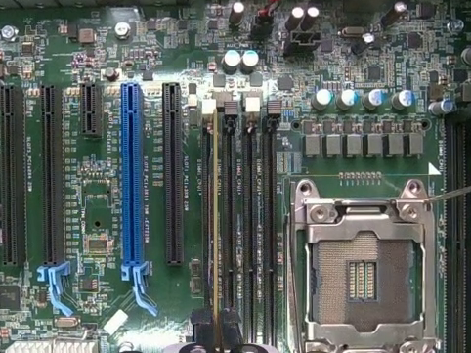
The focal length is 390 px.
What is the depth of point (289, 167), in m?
0.198
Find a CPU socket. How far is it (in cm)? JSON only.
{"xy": [364, 270], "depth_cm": 19.6}
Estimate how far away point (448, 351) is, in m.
0.197
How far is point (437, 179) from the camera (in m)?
0.197
